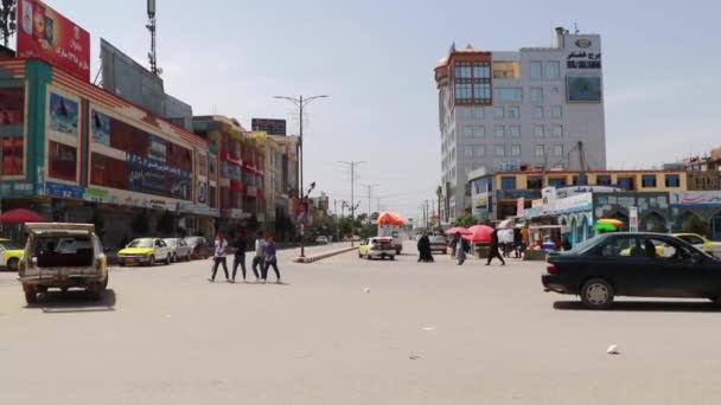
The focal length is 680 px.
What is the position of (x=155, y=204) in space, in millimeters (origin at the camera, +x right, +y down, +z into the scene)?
(-17540, 153, 58094)

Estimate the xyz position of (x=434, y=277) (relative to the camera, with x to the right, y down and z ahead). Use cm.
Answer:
(267, 271, 2442)

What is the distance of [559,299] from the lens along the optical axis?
15984 millimetres

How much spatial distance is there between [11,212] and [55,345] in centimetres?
3159

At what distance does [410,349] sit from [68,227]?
1036 cm

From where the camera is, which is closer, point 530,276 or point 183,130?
point 530,276

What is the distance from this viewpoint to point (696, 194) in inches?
2031

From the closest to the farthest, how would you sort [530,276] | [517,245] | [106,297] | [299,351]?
[299,351] < [106,297] < [530,276] < [517,245]

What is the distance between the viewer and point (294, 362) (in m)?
8.30

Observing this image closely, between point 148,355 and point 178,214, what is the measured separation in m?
58.7

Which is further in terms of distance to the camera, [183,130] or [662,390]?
[183,130]

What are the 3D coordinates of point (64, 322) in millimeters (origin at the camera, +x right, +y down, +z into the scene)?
(-5339, 2172, 12227)

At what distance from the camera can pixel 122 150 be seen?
52.6m

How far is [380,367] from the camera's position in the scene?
7.98m

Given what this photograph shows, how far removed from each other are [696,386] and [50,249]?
52.1 ft

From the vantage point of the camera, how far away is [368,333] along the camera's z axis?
10672 millimetres

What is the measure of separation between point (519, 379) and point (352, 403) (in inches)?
80.1

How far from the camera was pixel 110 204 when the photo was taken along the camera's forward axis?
5016cm

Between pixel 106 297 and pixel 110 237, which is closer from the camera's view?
pixel 106 297

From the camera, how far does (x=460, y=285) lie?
20.4 meters

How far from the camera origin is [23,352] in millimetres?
9156

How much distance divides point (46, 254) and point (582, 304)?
13.1 meters

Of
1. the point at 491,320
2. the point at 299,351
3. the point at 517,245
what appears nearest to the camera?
the point at 299,351
